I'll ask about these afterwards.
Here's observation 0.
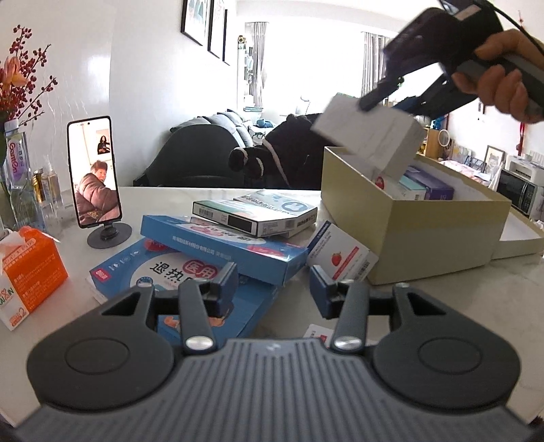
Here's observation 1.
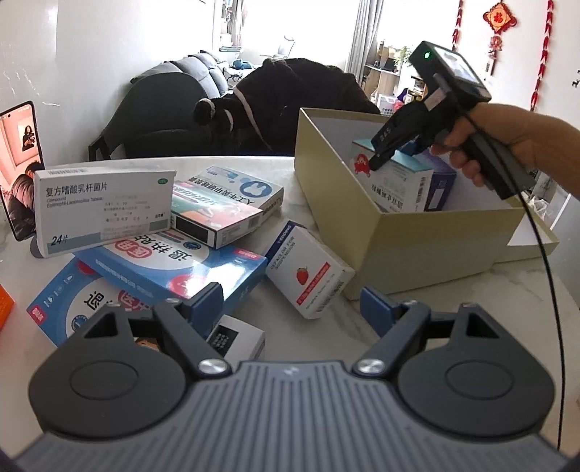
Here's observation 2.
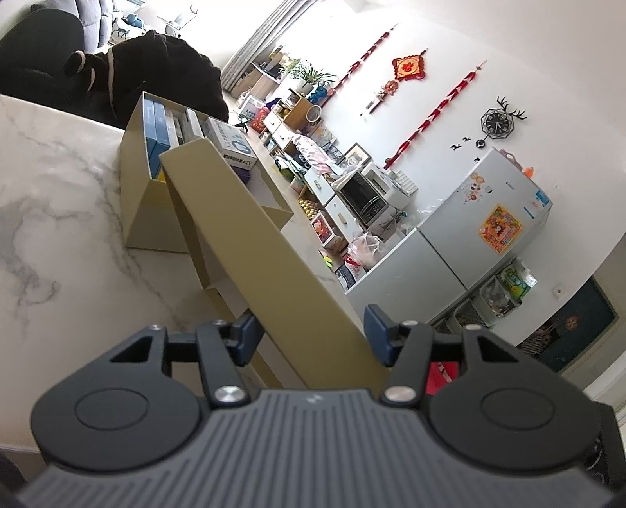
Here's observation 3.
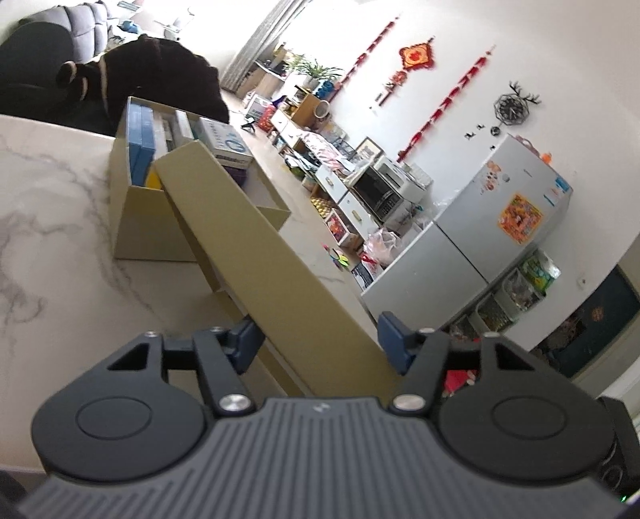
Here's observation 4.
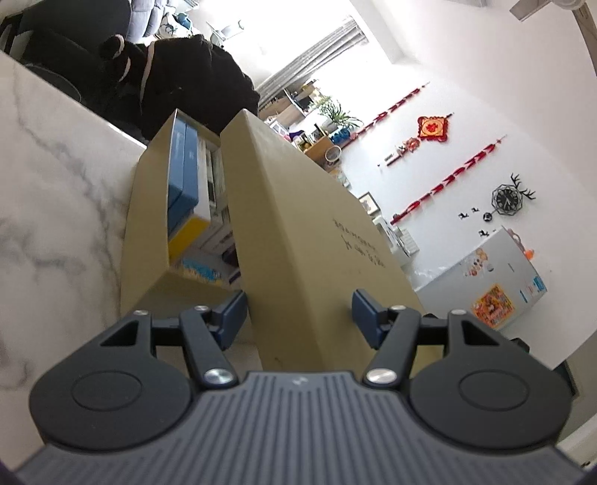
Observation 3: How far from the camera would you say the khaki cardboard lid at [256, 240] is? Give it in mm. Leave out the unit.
141
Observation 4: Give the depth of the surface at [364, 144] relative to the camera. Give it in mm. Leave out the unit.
3173
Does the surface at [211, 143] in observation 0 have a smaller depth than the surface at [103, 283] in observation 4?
no
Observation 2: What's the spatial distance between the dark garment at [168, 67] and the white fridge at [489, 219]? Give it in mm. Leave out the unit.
1716
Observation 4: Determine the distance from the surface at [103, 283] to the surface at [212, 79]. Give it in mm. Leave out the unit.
828
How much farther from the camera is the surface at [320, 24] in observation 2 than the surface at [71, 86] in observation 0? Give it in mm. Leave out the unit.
3187
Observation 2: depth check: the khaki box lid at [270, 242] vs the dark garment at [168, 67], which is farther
dark garment
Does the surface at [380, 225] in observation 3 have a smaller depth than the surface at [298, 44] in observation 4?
yes
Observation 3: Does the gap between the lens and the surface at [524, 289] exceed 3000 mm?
no
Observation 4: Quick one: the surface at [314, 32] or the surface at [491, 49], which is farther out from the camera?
surface at [314, 32]
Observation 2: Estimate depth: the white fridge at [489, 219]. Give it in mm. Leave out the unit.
1434
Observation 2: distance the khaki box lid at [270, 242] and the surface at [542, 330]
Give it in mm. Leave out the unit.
3997
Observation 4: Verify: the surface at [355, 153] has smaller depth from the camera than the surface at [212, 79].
no
